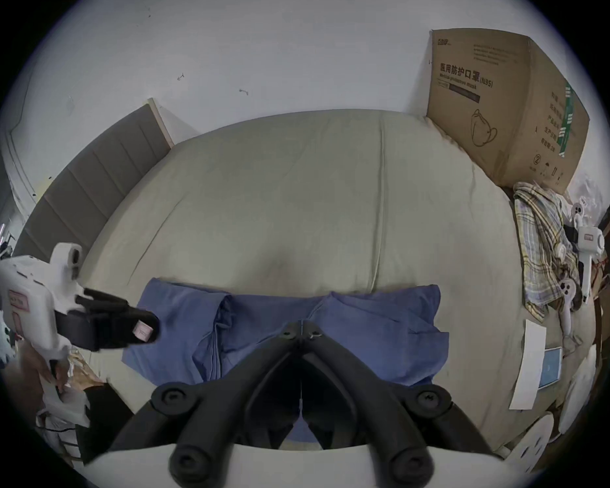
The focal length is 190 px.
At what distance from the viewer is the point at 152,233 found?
36.7 cm

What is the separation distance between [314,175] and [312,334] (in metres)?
0.366

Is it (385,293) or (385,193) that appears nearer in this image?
(385,293)

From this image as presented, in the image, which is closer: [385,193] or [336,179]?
[385,193]

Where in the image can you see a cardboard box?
(506,110)

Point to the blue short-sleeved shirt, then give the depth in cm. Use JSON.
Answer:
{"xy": [277, 314], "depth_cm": 21.7}

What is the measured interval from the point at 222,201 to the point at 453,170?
0.592 meters

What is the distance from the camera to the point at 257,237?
308 mm

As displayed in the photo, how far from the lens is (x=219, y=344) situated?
19.4 centimetres

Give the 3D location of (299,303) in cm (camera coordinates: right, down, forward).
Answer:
(-0.6, 7.5, 22.6)

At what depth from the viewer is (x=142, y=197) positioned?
0.519 m

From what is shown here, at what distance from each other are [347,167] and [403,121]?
50.3cm

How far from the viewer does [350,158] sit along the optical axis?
1.388ft

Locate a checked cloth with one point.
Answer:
[543, 244]

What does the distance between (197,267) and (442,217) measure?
453 millimetres

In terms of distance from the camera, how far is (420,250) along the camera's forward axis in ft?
0.828

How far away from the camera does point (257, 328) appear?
0.207 meters

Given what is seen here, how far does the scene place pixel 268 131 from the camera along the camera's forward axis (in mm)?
623

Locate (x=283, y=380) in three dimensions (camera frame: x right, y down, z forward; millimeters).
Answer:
(-9, 62, 69)

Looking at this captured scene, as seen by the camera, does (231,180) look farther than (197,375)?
Yes

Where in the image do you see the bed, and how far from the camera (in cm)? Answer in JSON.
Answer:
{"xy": [294, 203], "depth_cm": 34.6}
